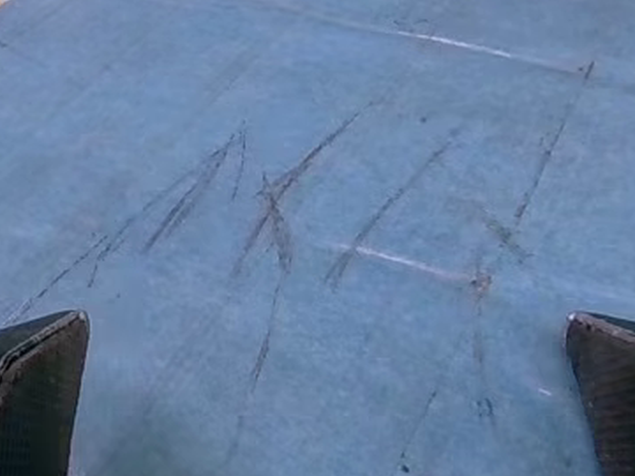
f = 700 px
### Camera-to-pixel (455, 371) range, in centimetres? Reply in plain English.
Pixel (455, 371) lies at roughly 11.1 centimeters from the camera.

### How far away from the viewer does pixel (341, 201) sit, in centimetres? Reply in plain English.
The estimated depth of pixel (341, 201) from the camera is 14.1 centimeters.

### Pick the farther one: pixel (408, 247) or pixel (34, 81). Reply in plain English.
Looking at pixel (408, 247) and pixel (34, 81), the one further back is pixel (34, 81).

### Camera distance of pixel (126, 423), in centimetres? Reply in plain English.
In camera coordinates, pixel (126, 423) has a depth of 10.8 centimeters.

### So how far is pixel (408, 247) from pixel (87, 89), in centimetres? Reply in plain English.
The distance from pixel (408, 247) to pixel (87, 89) is 10.0 centimeters.

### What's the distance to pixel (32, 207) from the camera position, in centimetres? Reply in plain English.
Pixel (32, 207) appears at a camera distance of 14.8 centimeters.

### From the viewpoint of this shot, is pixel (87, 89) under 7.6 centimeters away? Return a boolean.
False

